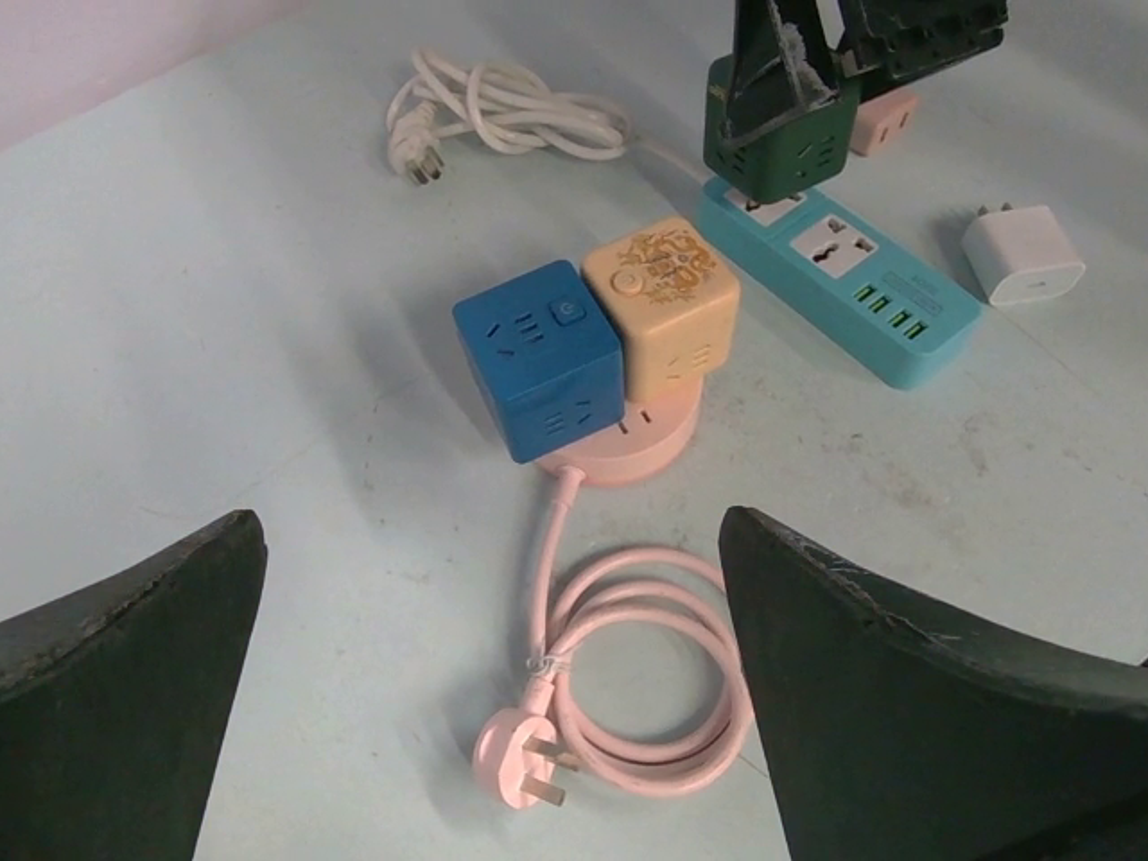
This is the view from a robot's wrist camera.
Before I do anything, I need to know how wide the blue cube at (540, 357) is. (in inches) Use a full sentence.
The width of the blue cube at (540, 357) is 2.5 in.
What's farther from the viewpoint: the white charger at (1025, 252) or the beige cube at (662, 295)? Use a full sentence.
Comparing how far the white charger at (1025, 252) and the beige cube at (662, 295) are from the camera, the farther is the white charger.
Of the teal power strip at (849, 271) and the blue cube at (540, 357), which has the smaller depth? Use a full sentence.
Between the teal power strip at (849, 271) and the blue cube at (540, 357), the one that comes first in depth is the blue cube.
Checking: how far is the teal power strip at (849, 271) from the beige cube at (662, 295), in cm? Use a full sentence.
From the teal power strip at (849, 271) to the beige cube at (662, 295) it is 12.9 cm.
